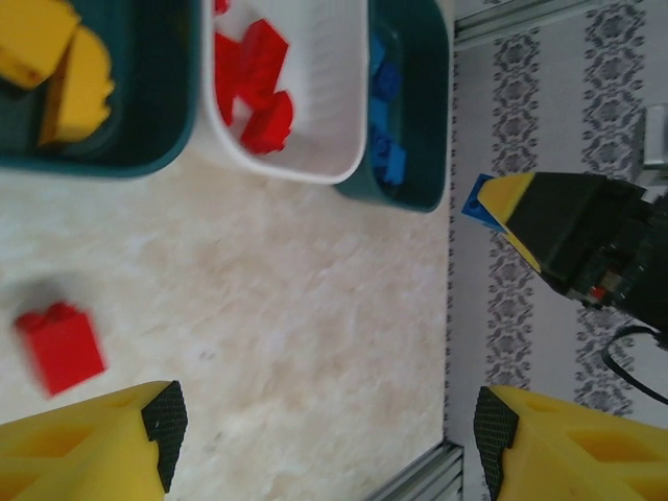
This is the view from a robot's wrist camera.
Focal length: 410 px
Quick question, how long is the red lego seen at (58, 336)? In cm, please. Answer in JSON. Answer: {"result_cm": 4.4}
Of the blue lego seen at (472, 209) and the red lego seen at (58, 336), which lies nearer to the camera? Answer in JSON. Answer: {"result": "red lego"}
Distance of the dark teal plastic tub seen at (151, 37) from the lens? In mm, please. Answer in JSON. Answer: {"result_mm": 256}
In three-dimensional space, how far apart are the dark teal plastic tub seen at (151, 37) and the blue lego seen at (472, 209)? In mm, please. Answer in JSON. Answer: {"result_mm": 236}
